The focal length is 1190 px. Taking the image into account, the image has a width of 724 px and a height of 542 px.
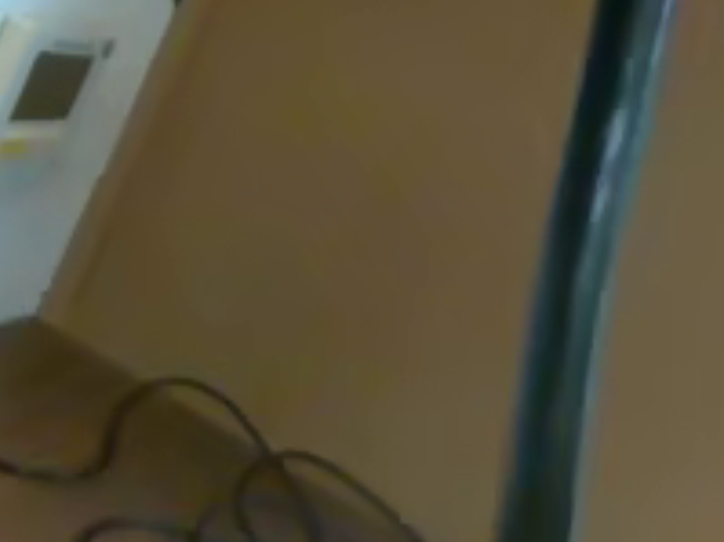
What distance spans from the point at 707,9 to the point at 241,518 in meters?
0.52

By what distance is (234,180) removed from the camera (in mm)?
1016

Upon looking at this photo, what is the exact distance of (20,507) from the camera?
0.78m

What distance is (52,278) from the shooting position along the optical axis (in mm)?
1063

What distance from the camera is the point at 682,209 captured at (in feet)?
2.96

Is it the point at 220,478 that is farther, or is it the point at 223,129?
the point at 223,129

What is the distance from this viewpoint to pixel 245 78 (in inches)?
39.45

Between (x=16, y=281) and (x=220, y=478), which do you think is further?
(x=16, y=281)

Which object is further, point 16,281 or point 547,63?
point 16,281

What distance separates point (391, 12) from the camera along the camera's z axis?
95.8 cm

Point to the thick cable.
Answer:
(591, 285)

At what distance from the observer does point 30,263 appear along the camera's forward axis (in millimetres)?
1005

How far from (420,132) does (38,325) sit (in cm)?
36.9

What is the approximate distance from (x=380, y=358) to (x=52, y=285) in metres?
0.30

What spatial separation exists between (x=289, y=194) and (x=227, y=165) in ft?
0.19

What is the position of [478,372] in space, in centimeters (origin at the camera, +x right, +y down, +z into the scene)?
(9.9, 8.4, 97.6)

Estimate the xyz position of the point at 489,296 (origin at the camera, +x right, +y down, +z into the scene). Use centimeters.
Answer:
(10.7, 2.1, 96.5)

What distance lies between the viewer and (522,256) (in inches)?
37.49
